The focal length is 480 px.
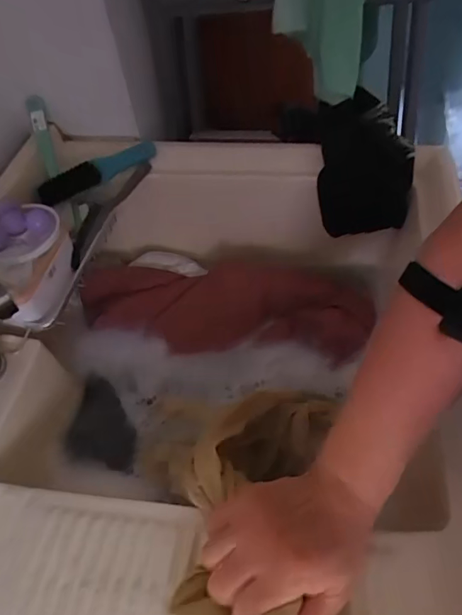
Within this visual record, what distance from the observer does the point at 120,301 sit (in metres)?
0.675

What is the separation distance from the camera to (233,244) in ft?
2.364

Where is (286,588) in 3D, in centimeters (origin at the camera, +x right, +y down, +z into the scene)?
(3.5, 17.7, 30.3)

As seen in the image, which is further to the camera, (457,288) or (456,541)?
(456,541)

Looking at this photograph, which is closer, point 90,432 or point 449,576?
point 449,576

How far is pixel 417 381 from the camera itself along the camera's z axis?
0.336 meters

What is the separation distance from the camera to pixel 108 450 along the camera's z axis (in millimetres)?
547

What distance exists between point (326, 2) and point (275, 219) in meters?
0.270

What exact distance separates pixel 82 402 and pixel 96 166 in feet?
1.049

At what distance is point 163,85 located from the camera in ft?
2.575

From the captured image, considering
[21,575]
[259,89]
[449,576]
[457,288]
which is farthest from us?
[259,89]

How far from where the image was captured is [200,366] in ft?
2.074

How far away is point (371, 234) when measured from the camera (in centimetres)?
66.5

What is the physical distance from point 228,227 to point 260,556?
1.574 ft

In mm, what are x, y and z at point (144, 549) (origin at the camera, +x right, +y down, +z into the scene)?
(-69, 194, 384)

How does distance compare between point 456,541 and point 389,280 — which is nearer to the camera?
point 456,541

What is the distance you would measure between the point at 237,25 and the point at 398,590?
2.077 feet

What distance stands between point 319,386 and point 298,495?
0.832ft

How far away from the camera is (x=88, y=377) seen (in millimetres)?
627

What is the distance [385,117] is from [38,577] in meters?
0.672

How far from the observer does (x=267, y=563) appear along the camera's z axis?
0.313 m

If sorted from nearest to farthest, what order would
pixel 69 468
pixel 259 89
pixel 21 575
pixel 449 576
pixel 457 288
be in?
1. pixel 457 288
2. pixel 449 576
3. pixel 21 575
4. pixel 69 468
5. pixel 259 89

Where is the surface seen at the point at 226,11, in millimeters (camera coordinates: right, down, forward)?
(-5, -371, 603)
